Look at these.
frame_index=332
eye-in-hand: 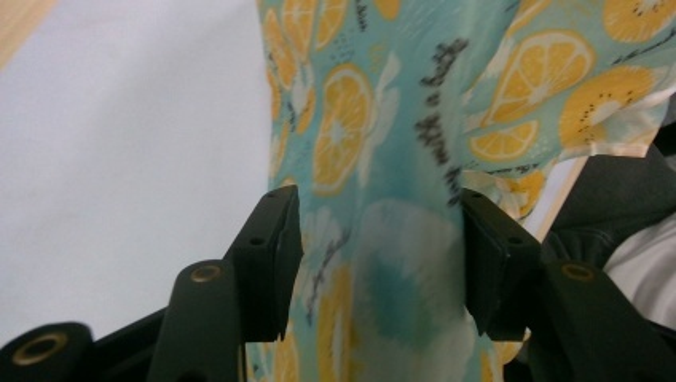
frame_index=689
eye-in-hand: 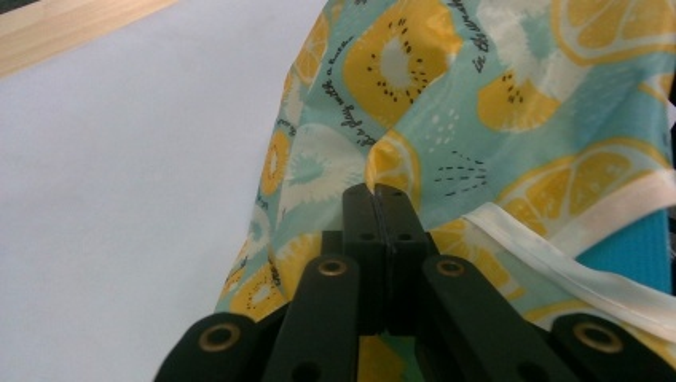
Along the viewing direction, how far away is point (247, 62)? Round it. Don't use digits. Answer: thirty-four centimetres
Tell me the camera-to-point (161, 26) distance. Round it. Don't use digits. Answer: thirty-three centimetres
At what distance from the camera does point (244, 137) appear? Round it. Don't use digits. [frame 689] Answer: thirty-two centimetres
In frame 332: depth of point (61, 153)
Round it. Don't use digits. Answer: thirty centimetres
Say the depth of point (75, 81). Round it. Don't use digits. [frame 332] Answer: thirty centimetres
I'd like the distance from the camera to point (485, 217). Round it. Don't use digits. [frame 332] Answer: eight centimetres
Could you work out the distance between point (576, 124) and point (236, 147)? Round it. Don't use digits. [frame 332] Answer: twenty-six centimetres
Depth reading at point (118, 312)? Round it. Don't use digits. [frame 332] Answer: thirty centimetres
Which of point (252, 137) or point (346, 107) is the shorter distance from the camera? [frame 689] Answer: point (346, 107)
